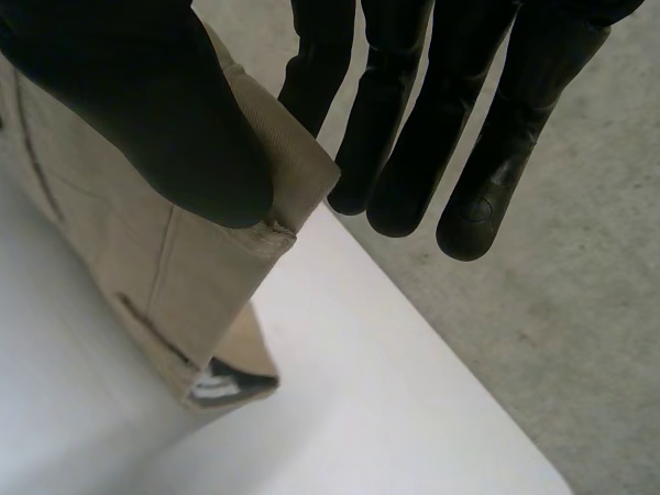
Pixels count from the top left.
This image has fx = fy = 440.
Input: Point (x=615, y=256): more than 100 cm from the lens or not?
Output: No
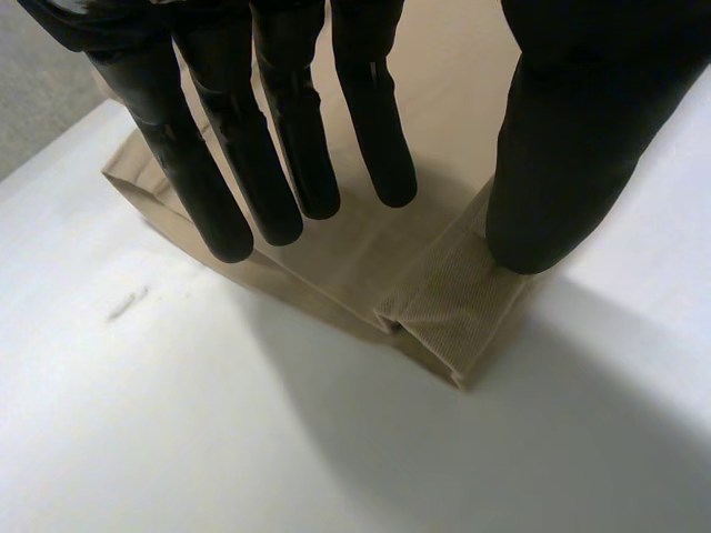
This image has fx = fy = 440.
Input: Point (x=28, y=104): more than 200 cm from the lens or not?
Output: No
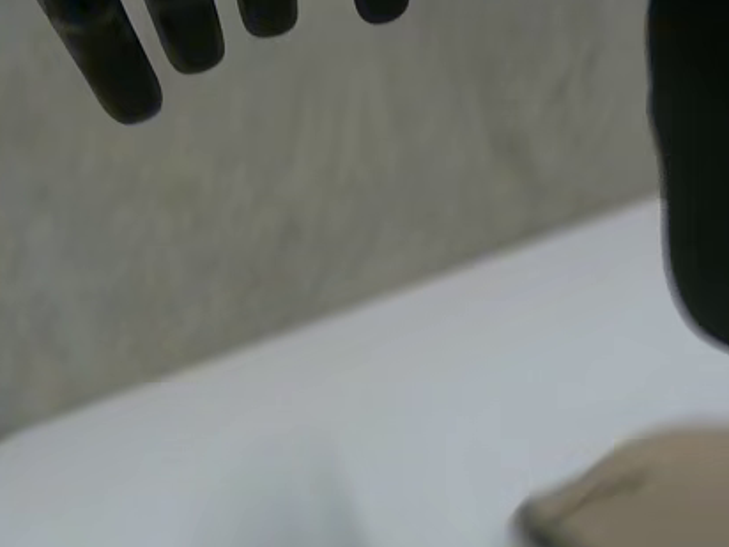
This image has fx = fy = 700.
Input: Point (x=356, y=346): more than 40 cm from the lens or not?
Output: Yes
